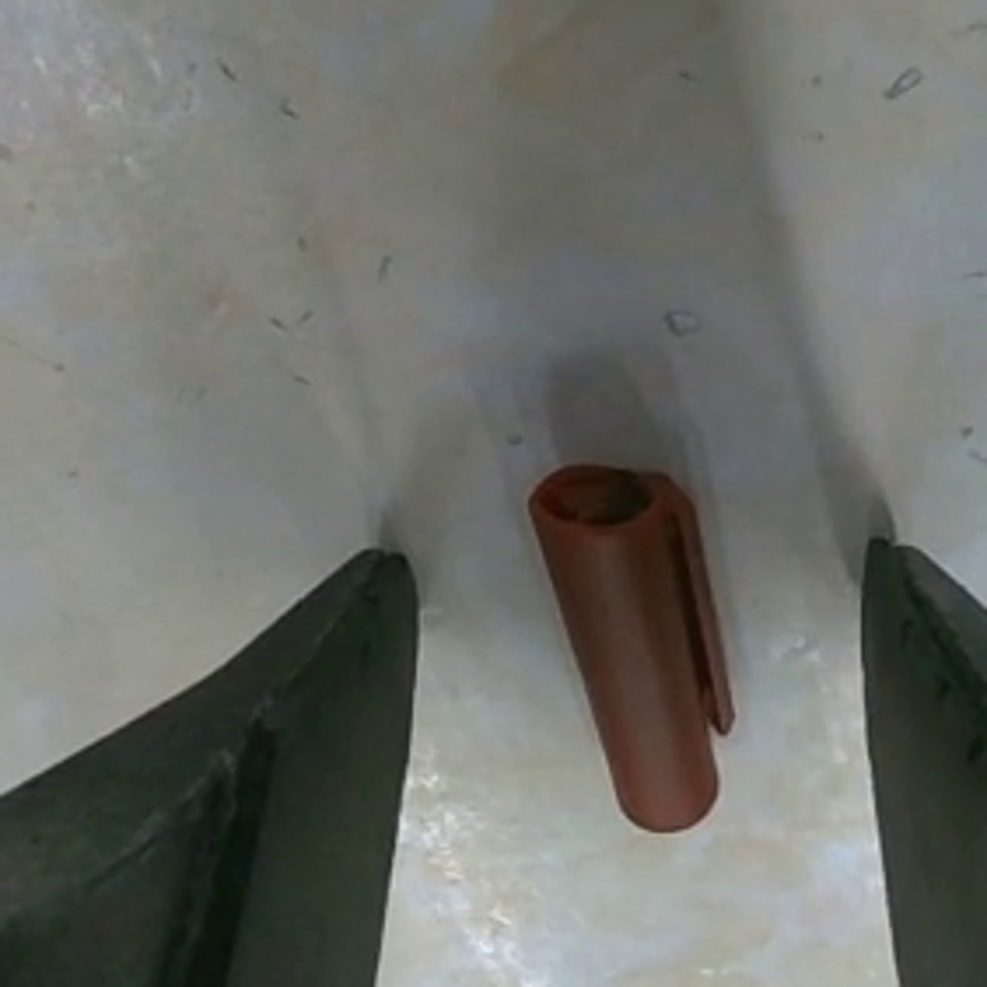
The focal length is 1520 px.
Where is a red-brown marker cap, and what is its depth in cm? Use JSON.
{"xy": [614, 519], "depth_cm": 13.8}
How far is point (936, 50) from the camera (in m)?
0.123
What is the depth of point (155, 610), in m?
0.155
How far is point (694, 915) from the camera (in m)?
0.178
